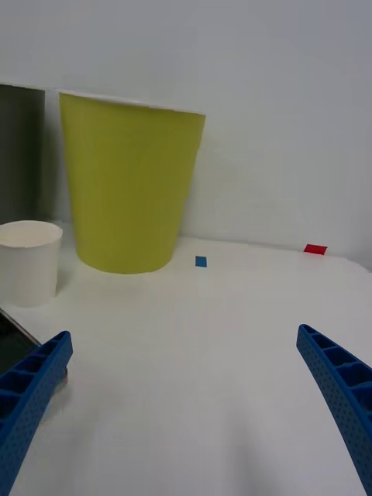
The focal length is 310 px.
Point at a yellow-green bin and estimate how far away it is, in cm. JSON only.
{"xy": [127, 190], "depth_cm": 38.3}
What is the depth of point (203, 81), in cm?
50.0
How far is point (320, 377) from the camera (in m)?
0.118
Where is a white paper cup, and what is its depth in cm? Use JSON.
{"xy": [28, 260], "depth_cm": 31.1}
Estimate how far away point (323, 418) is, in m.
0.266
